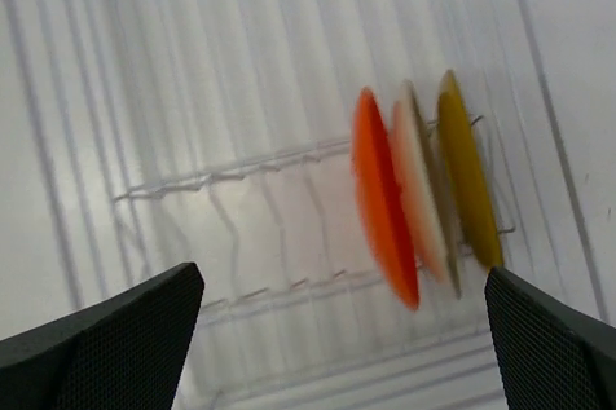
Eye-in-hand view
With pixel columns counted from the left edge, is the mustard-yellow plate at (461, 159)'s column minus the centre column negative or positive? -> Positive
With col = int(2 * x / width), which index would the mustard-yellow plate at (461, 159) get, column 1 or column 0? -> Column 1
